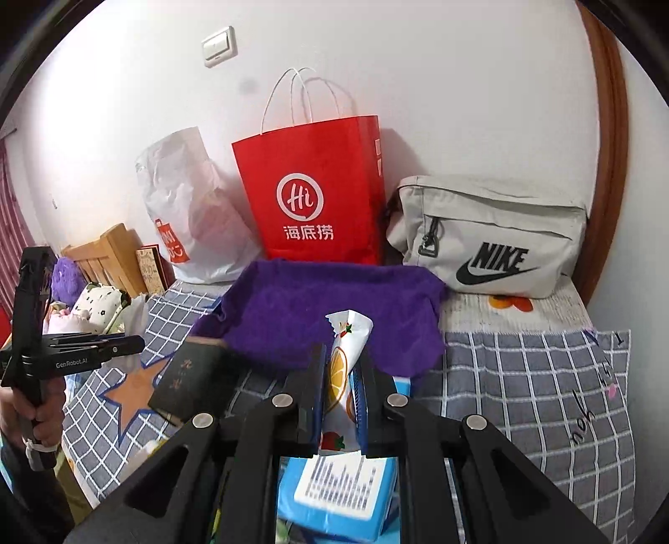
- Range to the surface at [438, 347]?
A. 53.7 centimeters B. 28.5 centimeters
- B.
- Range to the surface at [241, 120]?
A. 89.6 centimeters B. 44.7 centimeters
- B.
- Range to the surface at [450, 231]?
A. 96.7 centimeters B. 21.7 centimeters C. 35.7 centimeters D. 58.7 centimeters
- C.
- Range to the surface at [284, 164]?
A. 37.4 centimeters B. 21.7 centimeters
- A.
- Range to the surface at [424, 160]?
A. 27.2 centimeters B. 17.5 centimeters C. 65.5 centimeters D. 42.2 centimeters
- D.
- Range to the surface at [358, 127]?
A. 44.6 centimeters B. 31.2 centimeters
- B.
